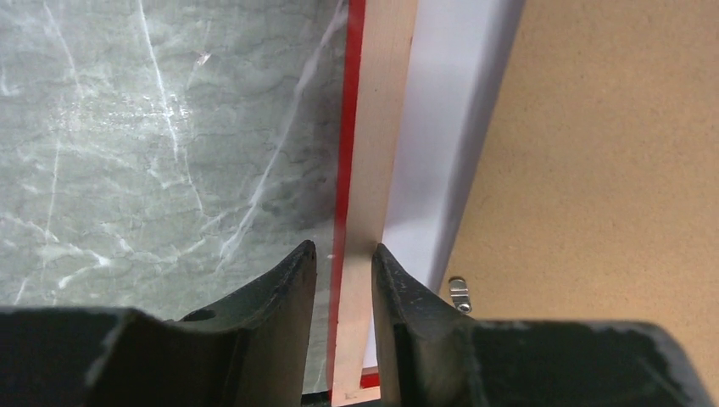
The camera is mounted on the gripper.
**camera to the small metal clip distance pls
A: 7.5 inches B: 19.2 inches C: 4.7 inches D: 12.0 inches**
A: 7.5 inches

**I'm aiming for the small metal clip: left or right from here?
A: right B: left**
A: right

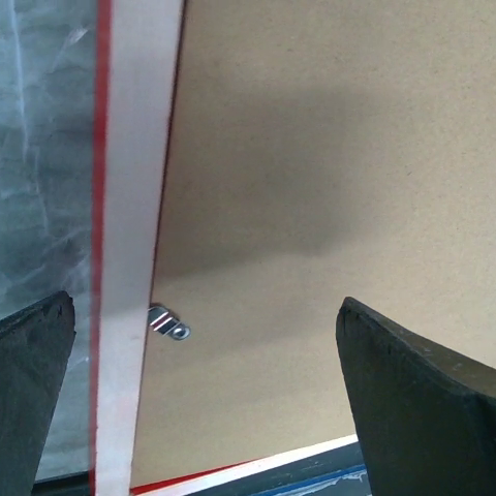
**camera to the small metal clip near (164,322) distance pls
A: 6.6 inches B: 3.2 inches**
A: 6.6 inches

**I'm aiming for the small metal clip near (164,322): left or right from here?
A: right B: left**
B: left

